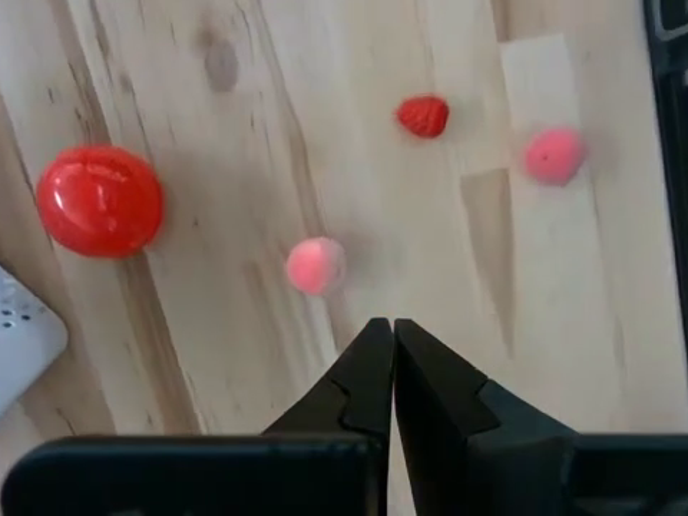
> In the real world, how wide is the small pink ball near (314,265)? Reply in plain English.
The width of the small pink ball near (314,265) is 31 millimetres.
